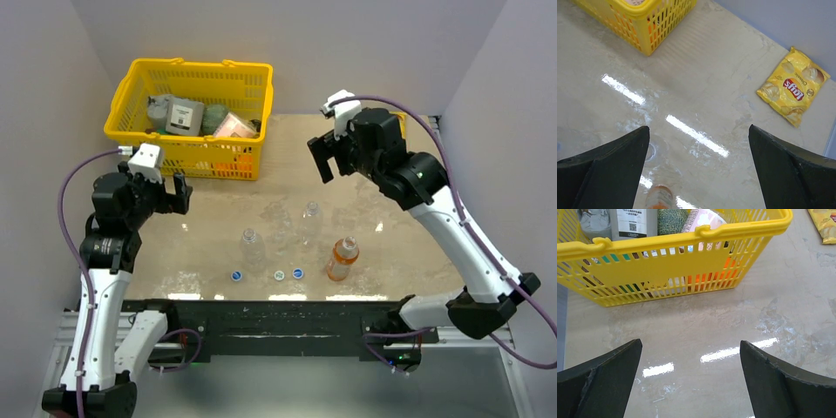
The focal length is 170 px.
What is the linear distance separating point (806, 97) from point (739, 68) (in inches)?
9.66

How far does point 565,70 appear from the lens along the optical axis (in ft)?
1.520

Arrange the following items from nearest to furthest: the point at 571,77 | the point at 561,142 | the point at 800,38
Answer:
the point at 561,142 < the point at 571,77 < the point at 800,38

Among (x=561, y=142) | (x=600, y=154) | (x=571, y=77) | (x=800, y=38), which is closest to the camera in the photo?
(x=600, y=154)

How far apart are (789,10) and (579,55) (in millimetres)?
618

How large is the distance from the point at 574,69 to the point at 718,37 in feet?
1.443

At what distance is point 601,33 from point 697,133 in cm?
41.0

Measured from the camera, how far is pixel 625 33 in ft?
1.446

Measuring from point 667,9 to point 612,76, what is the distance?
0.791 feet

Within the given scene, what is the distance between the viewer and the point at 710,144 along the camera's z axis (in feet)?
1.631

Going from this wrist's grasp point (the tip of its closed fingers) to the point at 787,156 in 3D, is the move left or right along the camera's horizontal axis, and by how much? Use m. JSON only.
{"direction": "right", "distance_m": 0.044}

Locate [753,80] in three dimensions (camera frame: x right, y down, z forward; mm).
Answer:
(175, -89, 562)

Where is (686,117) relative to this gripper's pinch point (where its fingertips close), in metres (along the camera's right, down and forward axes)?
(-0.040, 0.012, 0.350)

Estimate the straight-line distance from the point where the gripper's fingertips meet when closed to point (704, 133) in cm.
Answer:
35.6

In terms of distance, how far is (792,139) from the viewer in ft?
1.799

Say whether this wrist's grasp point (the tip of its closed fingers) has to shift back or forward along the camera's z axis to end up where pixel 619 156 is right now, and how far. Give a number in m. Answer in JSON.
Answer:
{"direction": "back", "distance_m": 0.056}

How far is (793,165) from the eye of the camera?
0.077 meters

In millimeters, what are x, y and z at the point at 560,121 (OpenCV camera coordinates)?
(-361, 39, 438)

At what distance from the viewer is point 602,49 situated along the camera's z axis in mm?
492

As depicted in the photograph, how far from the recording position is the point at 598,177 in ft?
0.244

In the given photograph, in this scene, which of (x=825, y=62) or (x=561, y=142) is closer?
(x=561, y=142)

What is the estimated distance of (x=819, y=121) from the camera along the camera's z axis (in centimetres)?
57.9

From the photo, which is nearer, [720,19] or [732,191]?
[732,191]

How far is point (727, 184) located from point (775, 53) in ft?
1.523

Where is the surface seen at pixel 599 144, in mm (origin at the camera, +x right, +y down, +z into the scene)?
(-263, 99, 445)

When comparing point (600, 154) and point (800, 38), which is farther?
point (800, 38)

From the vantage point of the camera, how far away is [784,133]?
547mm
